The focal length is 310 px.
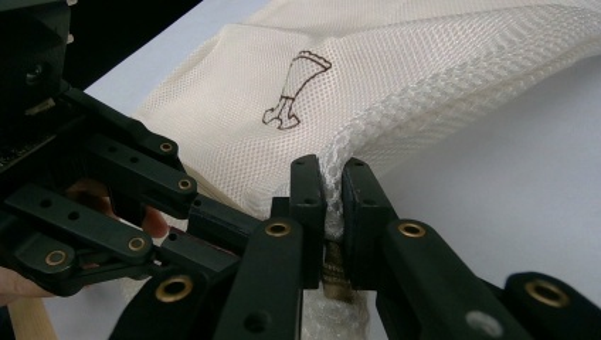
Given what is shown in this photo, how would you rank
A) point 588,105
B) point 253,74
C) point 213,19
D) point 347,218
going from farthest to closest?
point 213,19, point 253,74, point 588,105, point 347,218

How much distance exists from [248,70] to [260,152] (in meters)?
0.129

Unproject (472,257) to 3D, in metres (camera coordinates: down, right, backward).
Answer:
(0.045, 0.088, -0.157)

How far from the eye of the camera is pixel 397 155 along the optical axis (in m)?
0.157

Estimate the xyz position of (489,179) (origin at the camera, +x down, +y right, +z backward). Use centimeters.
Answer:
(0.6, 11.1, -17.9)

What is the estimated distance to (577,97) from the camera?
19.2 cm

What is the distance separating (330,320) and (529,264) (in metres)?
0.117

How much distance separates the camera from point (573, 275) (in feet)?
0.455

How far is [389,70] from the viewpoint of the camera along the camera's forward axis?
0.230m

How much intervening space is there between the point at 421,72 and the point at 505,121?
0.062m

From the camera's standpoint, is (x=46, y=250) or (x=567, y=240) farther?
(x=567, y=240)

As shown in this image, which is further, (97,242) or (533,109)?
(533,109)

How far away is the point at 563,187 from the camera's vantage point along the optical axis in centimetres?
16.3

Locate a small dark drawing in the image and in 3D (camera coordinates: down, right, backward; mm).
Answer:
(295, 89), at (-72, -4, -277)

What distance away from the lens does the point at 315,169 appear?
3.95 inches

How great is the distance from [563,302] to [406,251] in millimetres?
27

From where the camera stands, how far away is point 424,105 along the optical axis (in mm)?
130

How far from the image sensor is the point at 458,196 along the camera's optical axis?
7.05 inches
